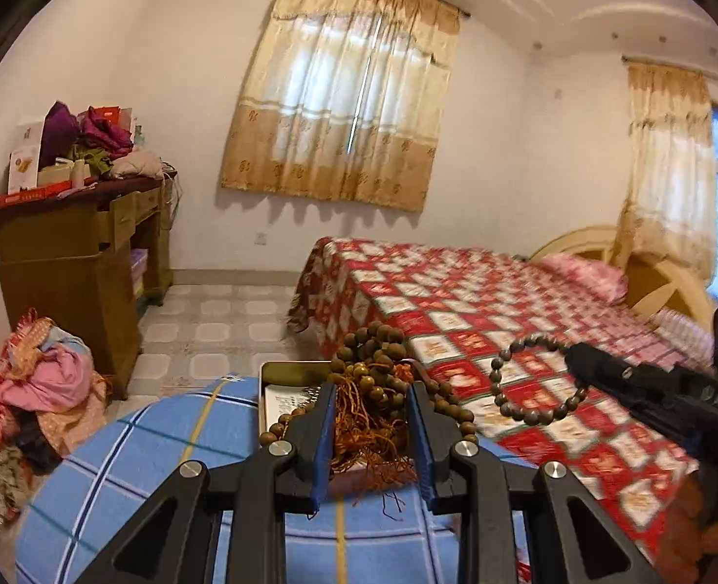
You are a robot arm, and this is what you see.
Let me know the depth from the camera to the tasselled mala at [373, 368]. approximately 134 mm
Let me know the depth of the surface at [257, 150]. approximately 1700 mm
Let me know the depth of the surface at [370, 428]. approximately 124 mm
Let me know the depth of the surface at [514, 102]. approximately 2163 mm
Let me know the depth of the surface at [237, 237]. approximately 1944 mm
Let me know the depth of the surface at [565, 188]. approximately 1958 mm
